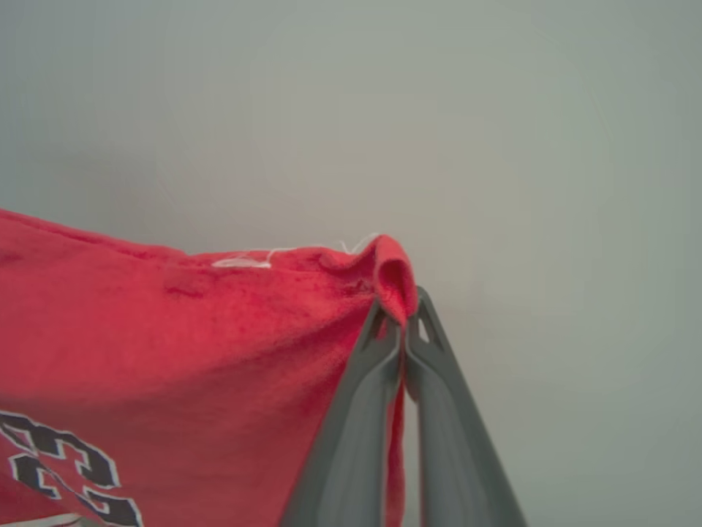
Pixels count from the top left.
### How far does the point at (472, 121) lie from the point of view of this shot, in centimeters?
27.0 centimeters.

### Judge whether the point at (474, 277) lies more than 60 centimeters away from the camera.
No.

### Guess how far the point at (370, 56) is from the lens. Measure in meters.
0.271 meters.

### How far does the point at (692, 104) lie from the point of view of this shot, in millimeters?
221 millimeters.

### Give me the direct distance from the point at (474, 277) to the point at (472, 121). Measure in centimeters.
13.8 centimeters.

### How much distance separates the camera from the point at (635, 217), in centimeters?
25.4 centimeters.

